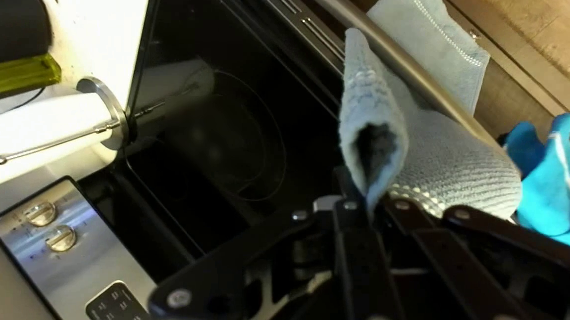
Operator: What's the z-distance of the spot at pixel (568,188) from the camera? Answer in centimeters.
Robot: About 48.5 cm
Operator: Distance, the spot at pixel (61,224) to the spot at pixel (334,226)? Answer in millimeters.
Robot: About 771 mm
